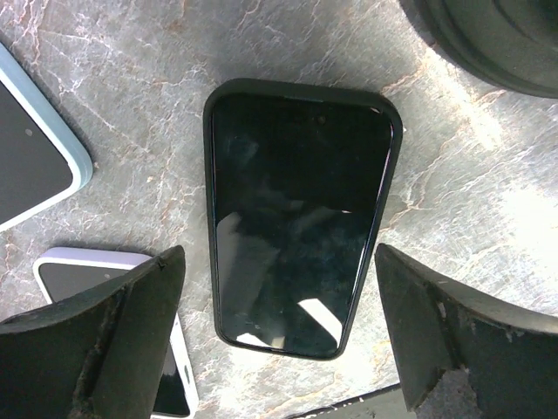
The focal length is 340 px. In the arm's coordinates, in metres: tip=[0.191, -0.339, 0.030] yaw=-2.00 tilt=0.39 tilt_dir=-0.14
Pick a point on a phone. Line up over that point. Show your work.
Phone: pixel (301, 157)
Going straight down, the gripper lands at: (282, 241)
Error right in the picture ≈ 0.007 m
Error up in the picture ≈ 0.042 m
Picture right, in the arm's axes = (cos(yaw), sin(yaw)) = (cos(-2.00), sin(-2.00)) = (-0.416, -0.909)
Picture up, in the arm's axes = (-sin(yaw), cos(yaw)) = (0.909, -0.416)
Move = error right · picture right + error up · picture up = 0.007 · (-0.416, -0.909) + 0.042 · (0.909, -0.416) = (0.035, -0.024) m
Goal = tip + move = (0.191, -0.339) + (0.035, -0.024) = (0.226, -0.363) m
Length of the move = √(0.035² + (-0.024)²) = 0.042 m
Lined up to begin with (within 0.02 m)? 0.042 ≥ 0.02, so no
